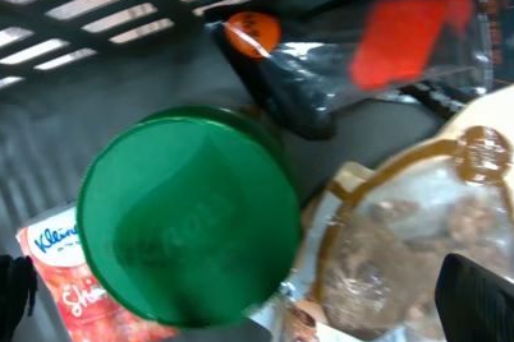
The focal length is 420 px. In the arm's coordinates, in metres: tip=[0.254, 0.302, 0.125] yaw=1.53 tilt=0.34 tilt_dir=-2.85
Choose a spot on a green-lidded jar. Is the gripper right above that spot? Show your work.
Green-lidded jar: at (188, 226)
Going straight down, the gripper lands at: (236, 240)
Error right in the picture ≈ -0.013 m
Error up in the picture ≈ 0.003 m
Picture right, in the arm's axes = (cos(yaw), sin(yaw)) = (cos(1.53), sin(1.53)) = (0.041, 0.999)
Picture up, in the arm's axes = (-sin(yaw), cos(yaw)) = (-0.999, 0.041)
Move = error right * picture right + error up * picture up = -0.013 * (0.041, 0.999) + 0.003 * (-0.999, 0.041) = (-0.004, -0.013) m
Goal = tip + move = (0.254, 0.302) + (-0.004, -0.013) = (0.250, 0.289) m
Length of the move = sqrt((-0.004)^2 + (-0.013)^2) = 0.014 m
Lined up (within 0.02 m)? 0.014 < 0.02, so yes
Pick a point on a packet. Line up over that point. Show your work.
Packet: at (397, 36)
Going straight down, the gripper lands at: (236, 240)
Error right in the picture ≈ 0.056 m
Error up in the picture ≈ 0.062 m
Picture right, in the arm's axes = (cos(yaw), sin(yaw)) = (cos(1.53), sin(1.53)) = (0.041, 0.999)
Picture up, in the arm's axes = (-sin(yaw), cos(yaw)) = (-0.999, 0.041)
Move = error right * picture right + error up * picture up = 0.056 * (0.041, 0.999) + 0.062 * (-0.999, 0.041) = (-0.060, 0.058) m
Goal = tip + move = (0.254, 0.302) + (-0.060, 0.058) = (0.194, 0.360) m
Length of the move = sqrt((-0.060)^2 + 0.058^2) = 0.083 m
Lined up before moving (within 0.02 m)? 0.083 >= 0.02, so no
